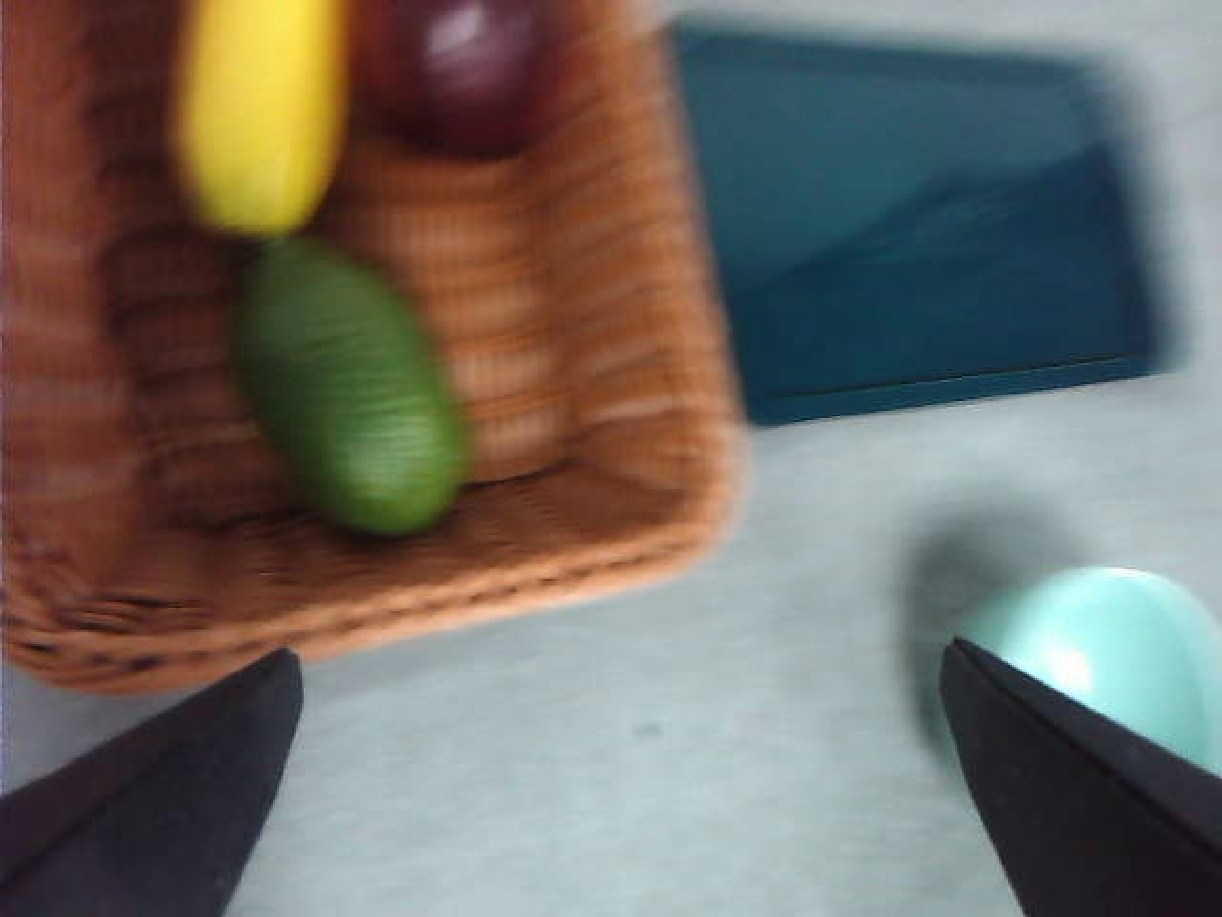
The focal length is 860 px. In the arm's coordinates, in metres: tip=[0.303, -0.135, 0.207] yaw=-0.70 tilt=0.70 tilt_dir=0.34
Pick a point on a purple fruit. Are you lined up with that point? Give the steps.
Purple fruit: pixel (470, 67)
Where the gripper would land if it went straight down: (414, 667)
Gap right in the picture ≈ -0.007 m, ignoring height (the point only appears right of the landing spot because of the viewpoint)
Gap up in the picture ≈ 0.163 m
Picture right, in the arm's axes = (cos(yaw), sin(yaw)) = (cos(-0.70), sin(-0.70)) = (0.765, -0.644)
Picture up, in the arm's axes = (-sin(yaw), cos(yaw)) = (0.644, 0.765)
Move = gap right × picture right + gap up × picture up = -0.007 × (0.765, -0.644) + 0.163 × (0.644, 0.765) = (0.100, 0.129) m
New position = tip + move = (0.303, -0.135) + (0.100, 0.129) = (0.403, -0.006) m
Distance to move = √(0.100² + 0.129²) = 0.163 m
Lined up (within 0.02 m)? 0.163 ≥ 0.02, so no
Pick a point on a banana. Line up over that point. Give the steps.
Banana: pixel (258, 107)
Where the gripper would land if it went straight down: (414, 667)
Gap right in the picture ≈ -0.060 m
Gap up in the picture ≈ 0.152 m
Picture right, in the arm's axes = (cos(yaw), sin(yaw)) = (cos(-0.70), sin(-0.70)) = (0.765, -0.644)
Picture up, in the arm's axes = (-sin(yaw), cos(yaw)) = (0.644, 0.765)
Move = gap right × picture right + gap up × picture up = -0.060 × (0.765, -0.644) + 0.152 × (0.644, 0.765) = (0.052, 0.155) m
New position = tip + move = (0.303, -0.135) + (0.052, 0.155) = (0.355, 0.020) m
Distance to move = √(0.052² + 0.155²) = 0.163 m
Lined up to begin with (within 0.02 m)? 0.163 ≥ 0.02, so no
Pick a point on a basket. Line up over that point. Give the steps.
Basket: pixel (631, 490)
Where the gripper would land if it went straight down: (414, 667)
Gap right in the picture ≈ 0.058 m
Gap up in the picture ≈ 0.055 m
Picture right, in the arm's axes = (cos(yaw), sin(yaw)) = (cos(-0.70), sin(-0.70)) = (0.765, -0.644)
Picture up, in the arm's axes = (-sin(yaw), cos(yaw)) = (0.644, 0.765)
Move = gap right × picture right + gap up × picture up = 0.058 × (0.765, -0.644) + 0.055 × (0.644, 0.765) = (0.080, 0.005) m
New position = tip + move = (0.303, -0.135) + (0.080, 0.005) = (0.383, -0.130) m
Distance to move = √(0.080² + 0.005²) = 0.080 m
Lined up to begin with (within 0.02 m)? 0.080 ≥ 0.02, so no
